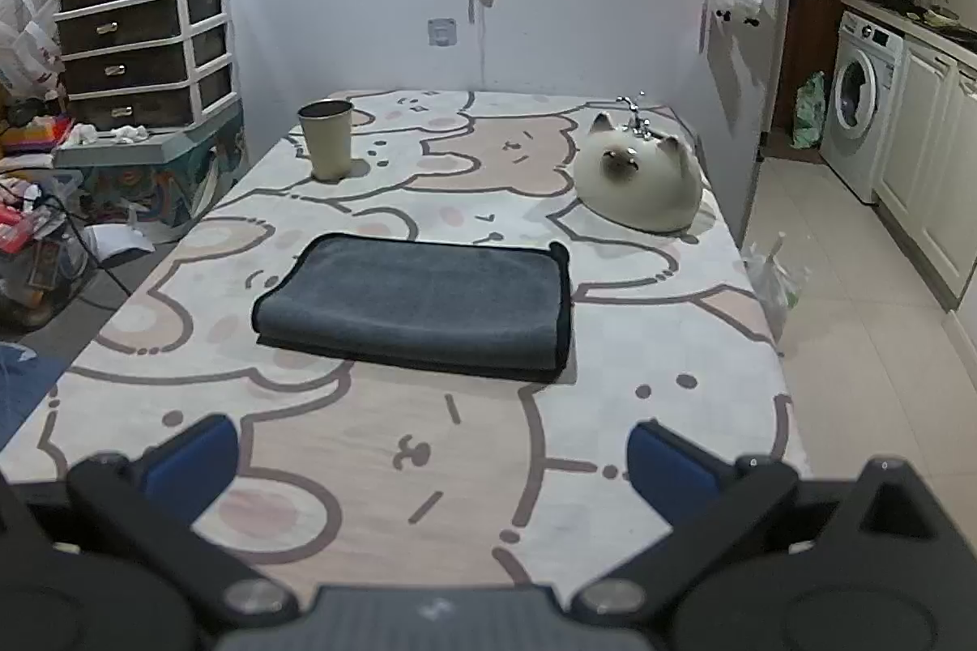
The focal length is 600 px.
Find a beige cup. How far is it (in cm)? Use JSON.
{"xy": [328, 121], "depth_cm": 81.7}
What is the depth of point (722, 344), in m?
0.548
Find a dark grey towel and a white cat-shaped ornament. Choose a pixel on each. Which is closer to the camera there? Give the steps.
Dark grey towel: at (445, 307), depth ≈ 59.4 cm
White cat-shaped ornament: at (638, 179), depth ≈ 69.8 cm
Compare the depths: 59.4 < 69.8
Closer: dark grey towel
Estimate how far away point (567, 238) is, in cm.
72.0
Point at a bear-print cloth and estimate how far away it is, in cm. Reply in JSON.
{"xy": [373, 475], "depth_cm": 44.6}
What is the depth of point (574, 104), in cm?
112.4
